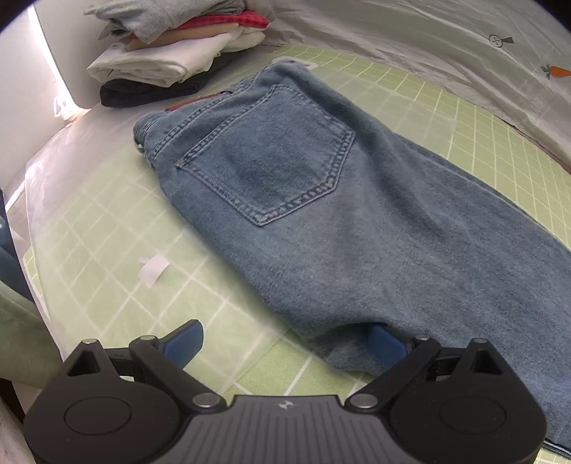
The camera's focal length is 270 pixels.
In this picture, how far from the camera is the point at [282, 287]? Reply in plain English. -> Measured from the camera, the point at [282, 287] is 174 mm away.
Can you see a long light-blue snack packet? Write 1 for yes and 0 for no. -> 0
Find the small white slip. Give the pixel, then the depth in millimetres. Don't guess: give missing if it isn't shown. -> [153, 271], 215 mm
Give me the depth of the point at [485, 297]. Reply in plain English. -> Along the camera's viewing axis, the point at [485, 297] is 177 mm out.
